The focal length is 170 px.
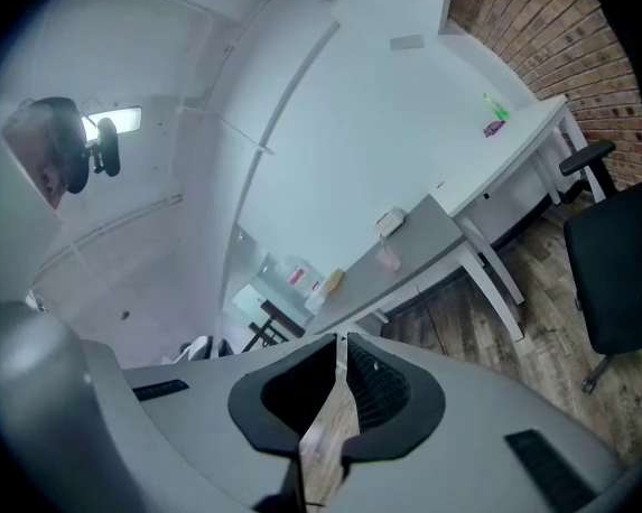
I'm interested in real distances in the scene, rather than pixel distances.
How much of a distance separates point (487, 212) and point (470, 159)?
1.149 ft

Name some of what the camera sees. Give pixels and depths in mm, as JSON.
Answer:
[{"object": "cup", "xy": [389, 260], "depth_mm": 613}]

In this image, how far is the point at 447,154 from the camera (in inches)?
29.33

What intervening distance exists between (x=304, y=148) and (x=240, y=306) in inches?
169.59

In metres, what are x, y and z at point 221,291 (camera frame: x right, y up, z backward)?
(-1.857, -0.656, -2.908)

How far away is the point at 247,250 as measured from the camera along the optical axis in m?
3.078

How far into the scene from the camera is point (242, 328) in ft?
14.138

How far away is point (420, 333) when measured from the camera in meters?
1.086

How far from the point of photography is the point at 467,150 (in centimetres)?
67.6

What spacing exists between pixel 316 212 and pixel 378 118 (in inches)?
31.57

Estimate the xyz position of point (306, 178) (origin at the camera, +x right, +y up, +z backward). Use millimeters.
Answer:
(-117, 596, -1227)

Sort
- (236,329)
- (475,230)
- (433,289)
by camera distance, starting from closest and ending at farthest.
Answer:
(475,230)
(433,289)
(236,329)

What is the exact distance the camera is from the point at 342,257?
1426 millimetres

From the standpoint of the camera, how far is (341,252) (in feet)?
4.621

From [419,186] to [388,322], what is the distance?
127.7 cm

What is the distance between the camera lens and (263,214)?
1.589 m

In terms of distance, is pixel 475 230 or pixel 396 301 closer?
pixel 475 230

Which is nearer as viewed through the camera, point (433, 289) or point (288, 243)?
point (433, 289)
